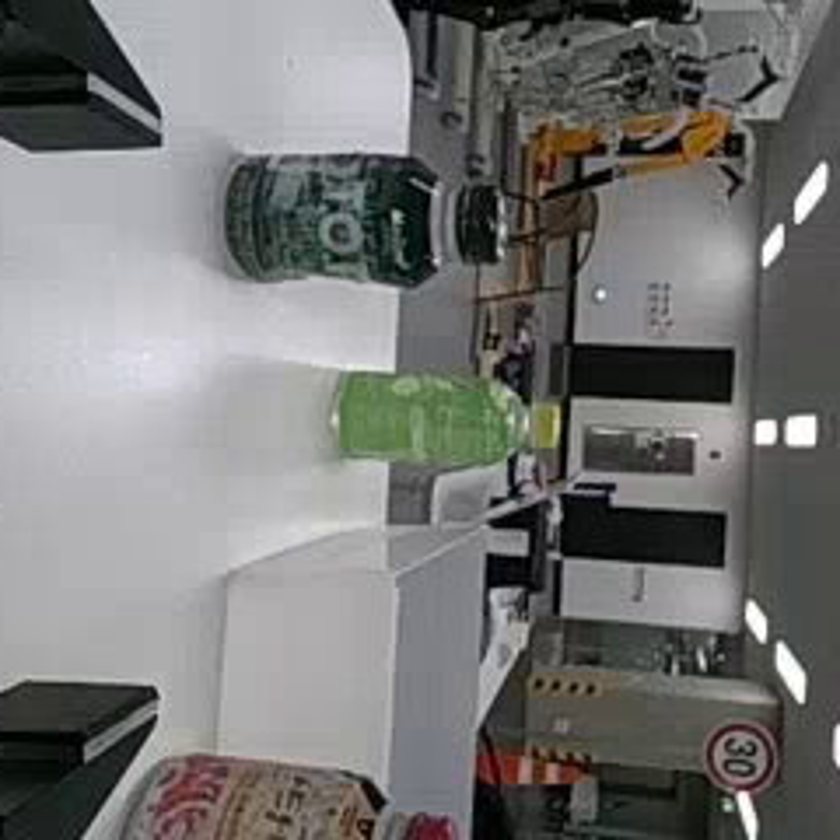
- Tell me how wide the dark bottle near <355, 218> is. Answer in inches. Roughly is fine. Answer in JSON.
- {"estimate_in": 2}
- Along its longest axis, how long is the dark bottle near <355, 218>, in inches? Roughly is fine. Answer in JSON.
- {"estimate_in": 5}
